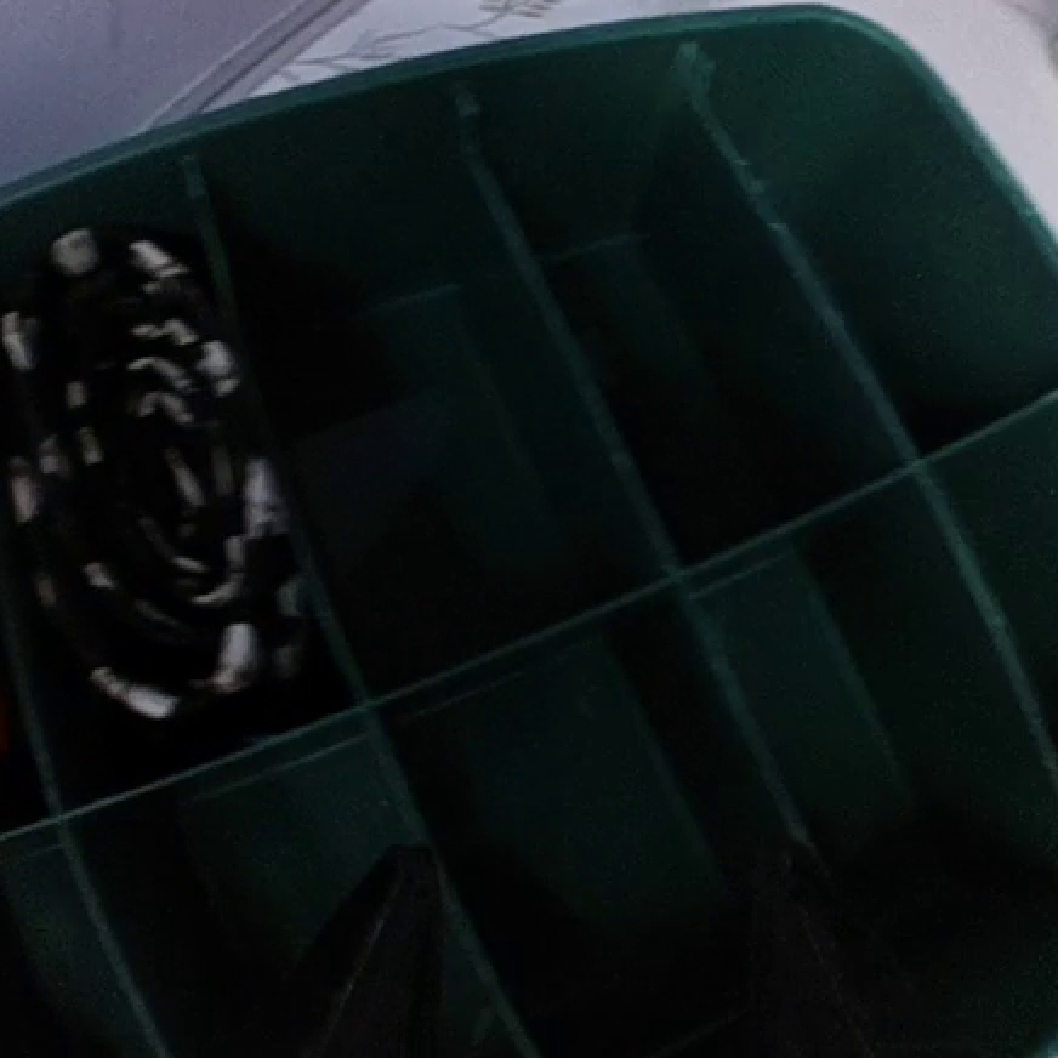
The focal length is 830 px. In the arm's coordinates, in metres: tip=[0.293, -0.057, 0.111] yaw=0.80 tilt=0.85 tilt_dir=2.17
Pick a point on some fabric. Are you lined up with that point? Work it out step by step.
Fabric: at (151, 522)
Going straight down, the gripper lands at: (508, 835)
Offset right in the picture ≈ -0.078 m
Offset up in the picture ≈ 0.058 m
Picture right, in the arm's axes = (cos(yaw), sin(yaw)) = (cos(0.80), sin(0.80)) = (0.697, 0.717)
Picture up, in the arm's axes = (-sin(yaw), cos(yaw)) = (-0.717, 0.697)
Move = offset right × picture right + offset up × picture up = -0.078 × (0.697, 0.717) + 0.058 × (-0.717, 0.697) = (-0.096, -0.015) m
New position = tip + move = (0.293, -0.057) + (-0.096, -0.015) = (0.197, -0.072) m
Distance to move = √((-0.096)² + (-0.015)²) = 0.097 m
Lined up (within 0.02 m)? 0.097 ≥ 0.02, so no
